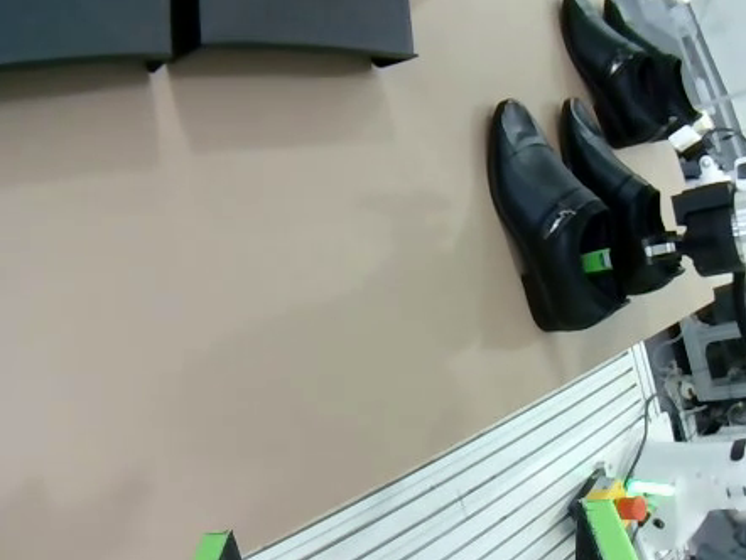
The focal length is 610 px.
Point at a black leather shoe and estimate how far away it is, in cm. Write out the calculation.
Position in the image: (554, 220)
Edges: (505, 228), (595, 197)
Apparent span = sqrt((595 - 505)**2 + (228 - 197)**2) = 95 px
True span ~ 10.4 cm
Depth = focal length * true span / apparent span = 610 * 10.4 / 95 = 66.8 cm
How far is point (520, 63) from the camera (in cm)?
72.8
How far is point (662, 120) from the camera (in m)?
0.794
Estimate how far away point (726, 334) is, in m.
2.351
